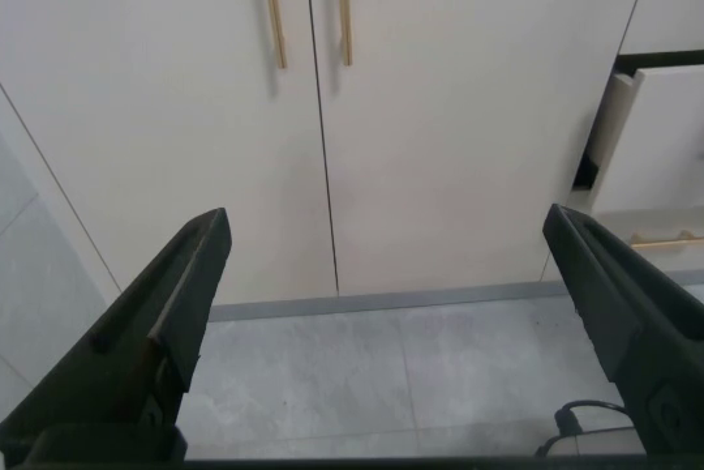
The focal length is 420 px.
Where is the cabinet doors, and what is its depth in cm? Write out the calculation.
Position in the image: (464, 144)
Edges: (326, 146), (583, 146)
Size in pixels = 583 - 326 = 257 px
Physical size: about 40.9 cm
Distance = focal length * physical size / size in pixels = 420 * 40.9 / 257 = 66.8 cm
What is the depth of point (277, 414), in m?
0.79
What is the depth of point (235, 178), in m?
0.65
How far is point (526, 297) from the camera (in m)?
0.97
